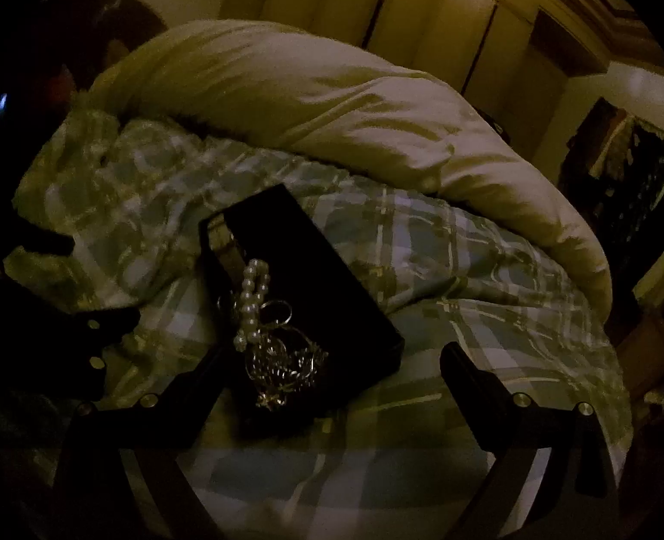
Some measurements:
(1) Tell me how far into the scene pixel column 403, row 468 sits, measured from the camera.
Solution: Maybe 9.3 centimeters.
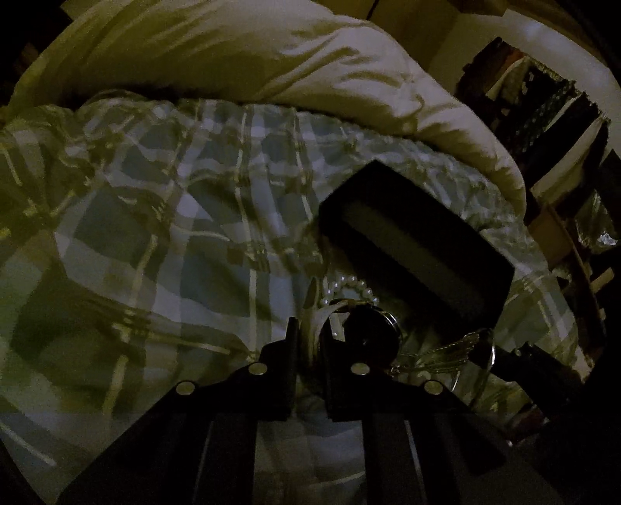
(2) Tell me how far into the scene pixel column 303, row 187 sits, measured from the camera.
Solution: Maybe 25.6 centimeters.
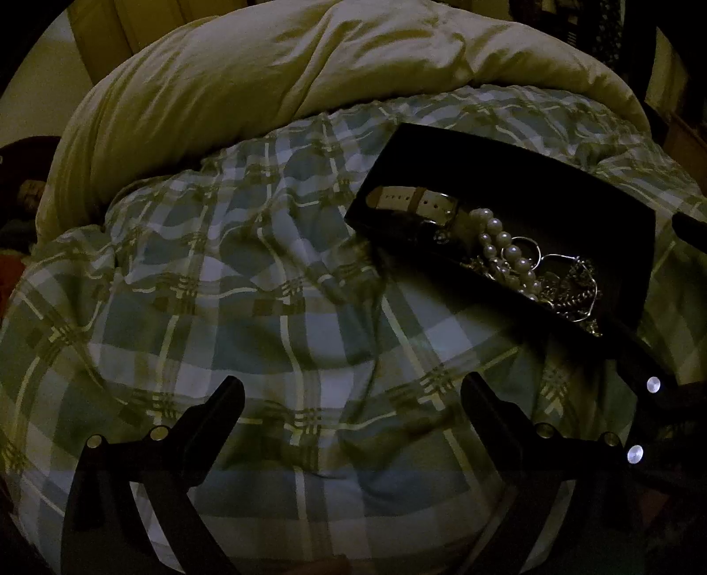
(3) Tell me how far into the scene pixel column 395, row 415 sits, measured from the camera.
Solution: Maybe 13.6 centimeters.
